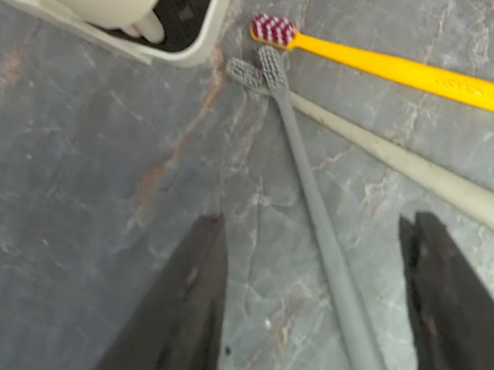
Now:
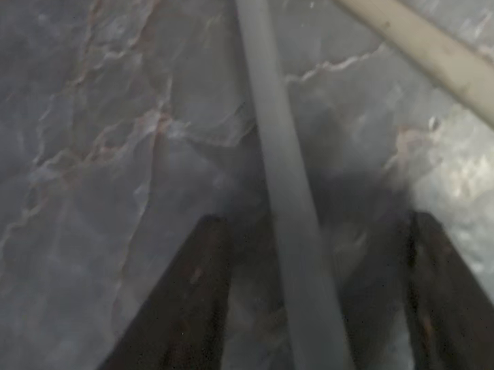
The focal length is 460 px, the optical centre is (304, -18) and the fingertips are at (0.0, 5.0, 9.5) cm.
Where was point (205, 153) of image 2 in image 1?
[280, 210]
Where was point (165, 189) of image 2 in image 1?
[264, 231]
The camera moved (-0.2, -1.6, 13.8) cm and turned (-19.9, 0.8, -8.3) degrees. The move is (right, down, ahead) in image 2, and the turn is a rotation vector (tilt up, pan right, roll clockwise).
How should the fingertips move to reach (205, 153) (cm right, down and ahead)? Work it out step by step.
Match in image 1: (280, 210)
Lens distortion: small, but non-square pixels can throw off triangulation
Depth by eye ≈ 9.8 cm
Right of the camera ≈ -2.1 cm
Down from the camera ≈ 3.4 cm
Offset = (right, down, depth) - fingertips = (-2.1, 3.4, 9.8) - (0.0, 5.0, 9.5) = (-2.1, -1.6, 0.3) cm
Between the fingers? maybe
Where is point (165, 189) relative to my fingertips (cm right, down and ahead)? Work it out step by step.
Match in image 1: (264, 231)
Lens distortion: small, but non-square pixels can throw off triangulation
Depth by eye ≈ 9.8 cm
Right of the camera ≈ -3.0 cm
Down from the camera ≈ 4.2 cm
Offset = (right, down, depth) - fingertips = (-3.0, 4.2, 9.8) - (0.0, 5.0, 9.5) = (-3.0, -0.8, 0.3) cm
Between the fingers? maybe
